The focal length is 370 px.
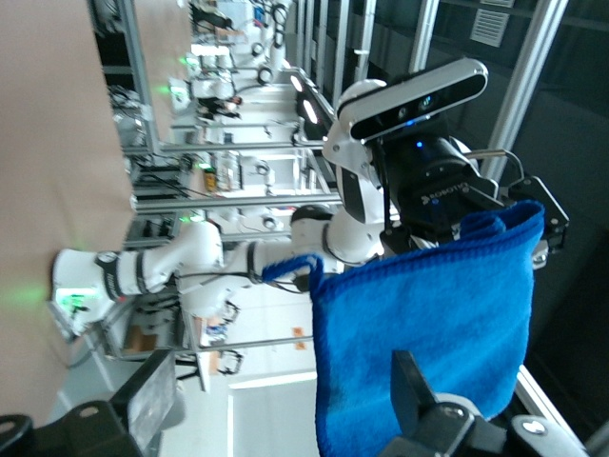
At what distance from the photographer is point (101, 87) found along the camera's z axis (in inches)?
48.52

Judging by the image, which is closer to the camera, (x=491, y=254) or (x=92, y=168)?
(x=491, y=254)

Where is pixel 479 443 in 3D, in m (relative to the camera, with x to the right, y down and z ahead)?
(0.046, 0.057, 0.098)

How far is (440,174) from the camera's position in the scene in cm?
33.2

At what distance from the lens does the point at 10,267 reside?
71.4cm

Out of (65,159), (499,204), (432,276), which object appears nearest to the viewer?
(432,276)

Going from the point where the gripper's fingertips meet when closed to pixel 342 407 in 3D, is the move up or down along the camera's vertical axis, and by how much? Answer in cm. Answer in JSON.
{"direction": "down", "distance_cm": 2.2}

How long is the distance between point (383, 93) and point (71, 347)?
3.241ft

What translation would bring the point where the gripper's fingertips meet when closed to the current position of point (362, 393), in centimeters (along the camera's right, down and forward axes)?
(3.7, 1.6, 1.4)

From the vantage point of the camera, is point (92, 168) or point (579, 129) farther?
point (579, 129)

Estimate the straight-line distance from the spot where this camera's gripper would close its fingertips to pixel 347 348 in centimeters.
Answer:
3.1

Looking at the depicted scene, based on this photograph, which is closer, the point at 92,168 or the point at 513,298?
the point at 513,298

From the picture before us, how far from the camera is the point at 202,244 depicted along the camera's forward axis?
91.3cm

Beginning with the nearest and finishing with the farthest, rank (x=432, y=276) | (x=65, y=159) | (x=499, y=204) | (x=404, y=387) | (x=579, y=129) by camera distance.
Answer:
(x=404, y=387) < (x=432, y=276) < (x=499, y=204) < (x=65, y=159) < (x=579, y=129)

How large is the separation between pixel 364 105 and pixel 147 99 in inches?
74.61

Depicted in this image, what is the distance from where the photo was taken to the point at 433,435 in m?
0.094

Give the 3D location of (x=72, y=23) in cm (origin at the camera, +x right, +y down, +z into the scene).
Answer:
(-67.7, -60.3, 105.5)

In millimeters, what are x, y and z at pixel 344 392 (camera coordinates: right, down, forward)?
(18, 76, 175)

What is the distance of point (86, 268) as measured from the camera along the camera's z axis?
88.2cm

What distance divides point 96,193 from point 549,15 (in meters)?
1.280

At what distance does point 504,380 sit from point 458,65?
27.4 centimetres

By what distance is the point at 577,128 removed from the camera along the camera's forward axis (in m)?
2.208

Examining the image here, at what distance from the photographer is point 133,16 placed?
5.662 feet

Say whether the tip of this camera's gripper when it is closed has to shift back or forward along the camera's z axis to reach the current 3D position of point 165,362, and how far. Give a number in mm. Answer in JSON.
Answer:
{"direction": "back", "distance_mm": 25}

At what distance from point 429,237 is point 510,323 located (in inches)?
5.44

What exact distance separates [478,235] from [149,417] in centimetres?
16.3

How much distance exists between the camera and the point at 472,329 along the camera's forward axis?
18.5 centimetres
